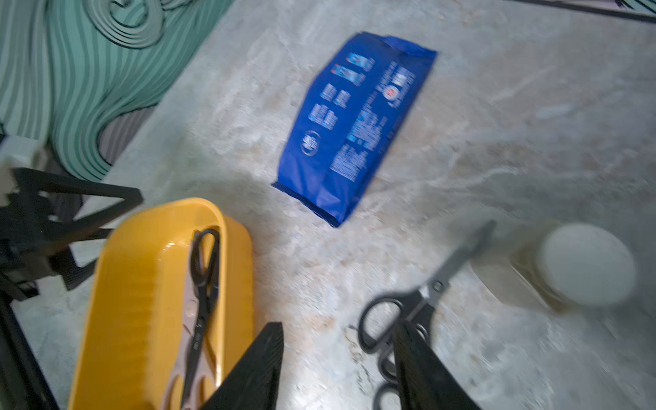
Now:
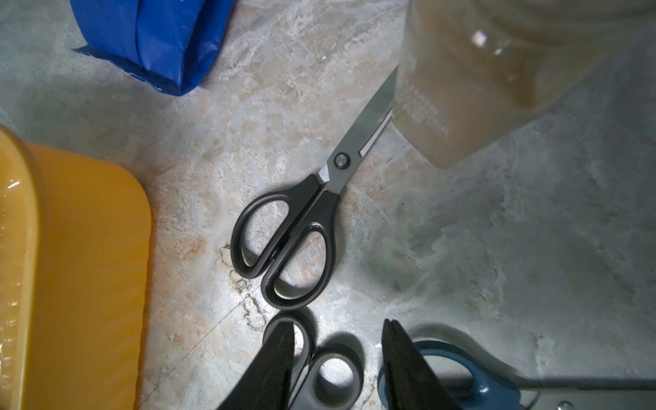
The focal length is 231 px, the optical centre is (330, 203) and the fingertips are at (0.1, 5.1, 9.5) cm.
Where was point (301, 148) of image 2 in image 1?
[407, 270]
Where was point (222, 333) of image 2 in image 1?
[339, 392]
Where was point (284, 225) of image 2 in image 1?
[396, 322]
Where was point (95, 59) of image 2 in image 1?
[279, 190]
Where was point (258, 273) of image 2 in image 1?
[373, 352]
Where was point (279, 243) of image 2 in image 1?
[391, 334]
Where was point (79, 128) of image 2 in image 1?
[258, 226]
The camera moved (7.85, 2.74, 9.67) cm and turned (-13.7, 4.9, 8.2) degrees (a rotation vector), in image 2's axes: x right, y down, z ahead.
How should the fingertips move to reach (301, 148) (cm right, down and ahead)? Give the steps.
In image 1: (407, 270)
Lens distortion: small
Corrected for the turn = (407, 270) rotated by (13.7, -4.9, -8.2) degrees = (388, 203)
Shift in x = 388 - 301 = 87 px
Pixels from centre = 388 - 330 = 58 px
Depth = (focal length · move right - pixels from centre · move ahead) / shift = (231 · 7.85 - 58 · 9.67) / 87 = (1813.35 - 560.86) / 87 = 1252.49 / 87 = 14.4 cm
Right of the camera ≈ -1.8 cm
Down from the camera ≈ -3.2 cm
Offset = (right, down, depth) - fingertips = (-1.8, -3.2, 14.4) - (0.1, 5.1, 9.5) = (-1.9, -8.3, 4.9) cm
Between the fingers? no
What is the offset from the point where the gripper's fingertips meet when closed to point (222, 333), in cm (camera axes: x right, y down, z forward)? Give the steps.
In image 1: (339, 392)
Lens distortion: small
Corrected for the turn = (339, 392) rotated by (13.7, -4.9, -8.2) degrees = (339, 312)
Shift in x = 339 - 222 = 117 px
Pixels from centre = 339 - 330 = 9 px
Depth = (focal length · move right - pixels from centre · move ahead) / shift = (231 · 7.85 - 9 · 9.67) / 117 = (1813.35 - 87.03) / 117 = 1726.32 / 117 = 14.8 cm
Right of the camera ≈ -6.9 cm
Down from the camera ≈ 7.9 cm
Offset = (right, down, depth) - fingertips = (-6.9, 7.9, 14.8) - (0.1, 5.1, 9.5) = (-7.0, 2.8, 5.3) cm
Between the fingers? no
